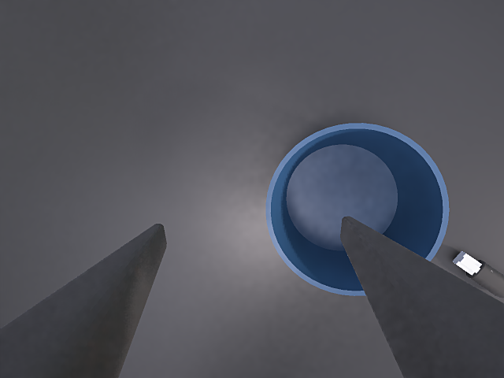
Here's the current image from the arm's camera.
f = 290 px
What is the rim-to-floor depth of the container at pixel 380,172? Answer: 6.5 centimeters.
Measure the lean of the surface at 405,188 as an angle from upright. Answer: 12°.
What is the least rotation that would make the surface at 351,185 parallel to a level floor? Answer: 0°.
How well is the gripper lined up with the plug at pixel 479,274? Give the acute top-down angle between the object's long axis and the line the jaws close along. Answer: 37°.
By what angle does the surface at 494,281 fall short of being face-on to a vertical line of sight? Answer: 1°.
